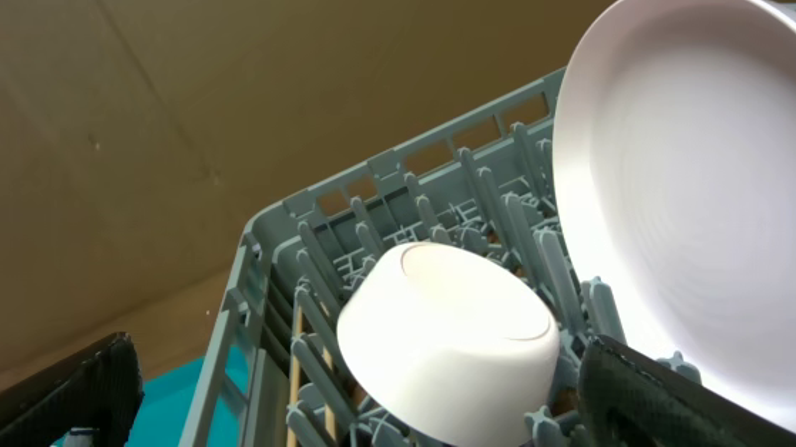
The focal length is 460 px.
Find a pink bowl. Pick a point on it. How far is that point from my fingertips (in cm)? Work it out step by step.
Where the fingertips would meet: pixel (356, 358), depth ≈ 9.5 cm
Pink bowl: pixel (447, 326), depth ≈ 20.6 cm
Forward = object depth - fingertip depth = 20.6 - 9.5 = 11.1 cm
Right of the fingertips ≈ 4.0 cm
Down from the fingertips ≈ 2.7 cm
Total distance = sqrt(forward^2 + right^2 + down^2) = sqrt(11.1^2 + 4.0^2 + 2.7^2) = 12.1 cm
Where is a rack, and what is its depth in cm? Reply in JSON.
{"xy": [332, 212], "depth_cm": 47.7}
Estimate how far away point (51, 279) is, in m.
0.626
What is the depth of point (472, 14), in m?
0.576
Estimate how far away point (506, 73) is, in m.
0.607
